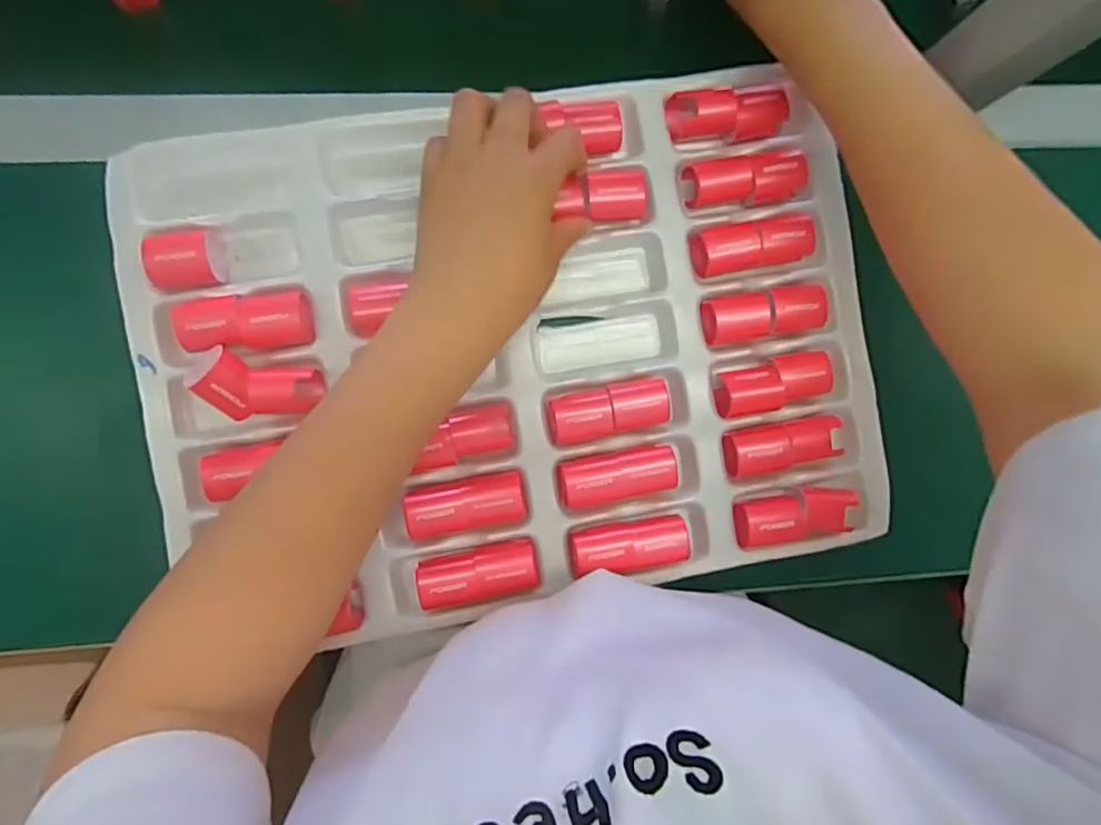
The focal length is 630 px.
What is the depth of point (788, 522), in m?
0.393
